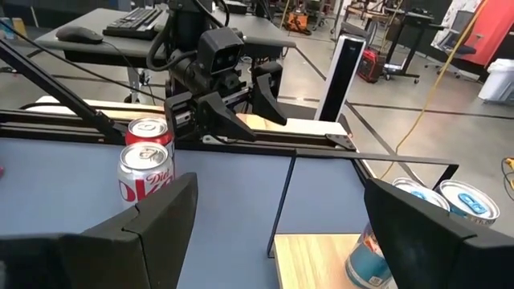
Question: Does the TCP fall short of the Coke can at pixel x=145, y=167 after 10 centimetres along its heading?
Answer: Yep.

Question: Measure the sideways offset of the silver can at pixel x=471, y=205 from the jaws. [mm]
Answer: Right: 192 millimetres.

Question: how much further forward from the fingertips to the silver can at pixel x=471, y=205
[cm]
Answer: Roughly 11.6 centimetres.

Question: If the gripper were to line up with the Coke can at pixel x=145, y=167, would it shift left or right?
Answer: Left.

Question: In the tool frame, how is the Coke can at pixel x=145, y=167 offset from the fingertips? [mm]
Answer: Left: 144 millimetres, then down: 74 millimetres, then forward: 178 millimetres.

